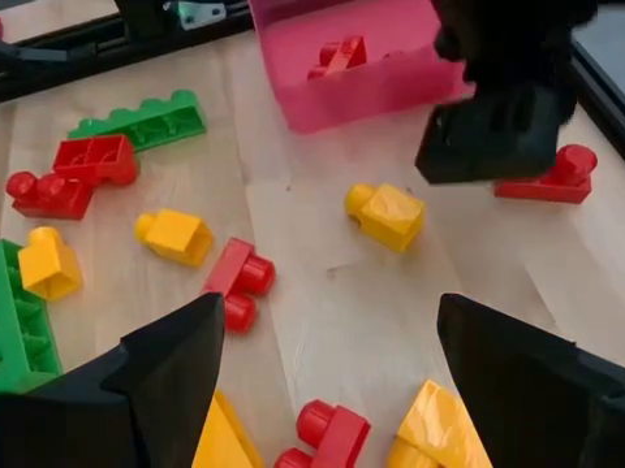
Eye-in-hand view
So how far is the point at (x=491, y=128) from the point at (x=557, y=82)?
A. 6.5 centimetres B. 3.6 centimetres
B.
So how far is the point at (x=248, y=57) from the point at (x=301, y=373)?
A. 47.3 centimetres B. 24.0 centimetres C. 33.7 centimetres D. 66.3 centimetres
C.
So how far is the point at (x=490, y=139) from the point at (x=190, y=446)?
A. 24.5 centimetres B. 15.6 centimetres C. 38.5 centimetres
B.
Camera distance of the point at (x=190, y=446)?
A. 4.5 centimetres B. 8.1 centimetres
B.
